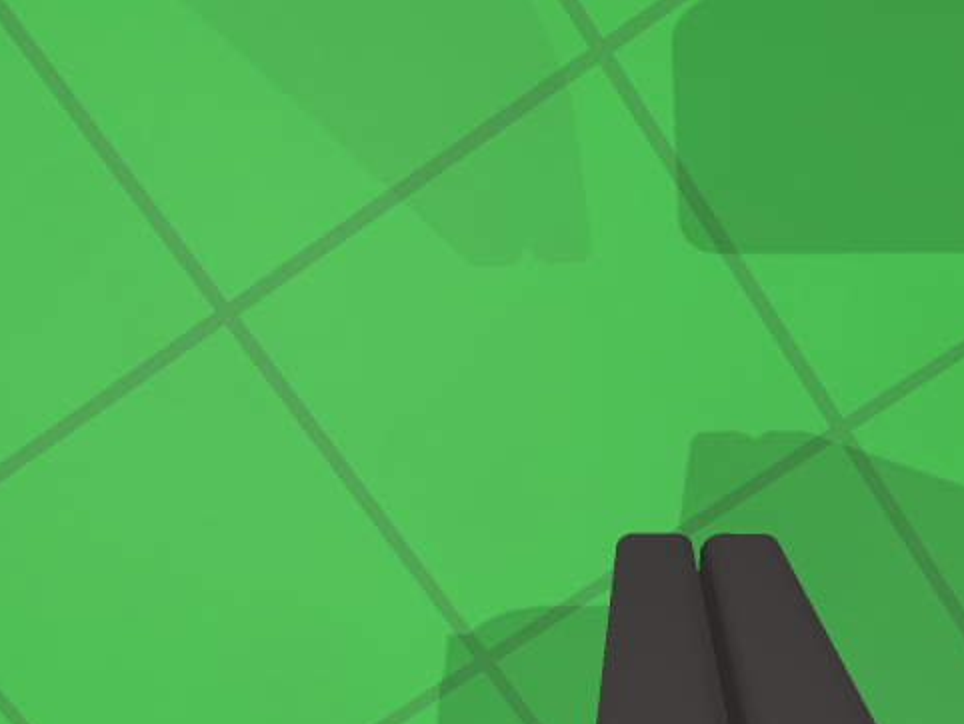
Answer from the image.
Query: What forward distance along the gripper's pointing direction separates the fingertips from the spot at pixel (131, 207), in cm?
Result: Around 3.8 centimeters
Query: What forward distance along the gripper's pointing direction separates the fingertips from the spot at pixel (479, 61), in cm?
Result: Around 4.5 centimeters
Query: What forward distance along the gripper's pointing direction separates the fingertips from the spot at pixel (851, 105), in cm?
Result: Around 4.6 centimeters
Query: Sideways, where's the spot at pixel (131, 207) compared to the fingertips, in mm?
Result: Left: 62 millimeters
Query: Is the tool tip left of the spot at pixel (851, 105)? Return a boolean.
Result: True
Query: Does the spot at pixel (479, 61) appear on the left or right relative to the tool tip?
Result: Left
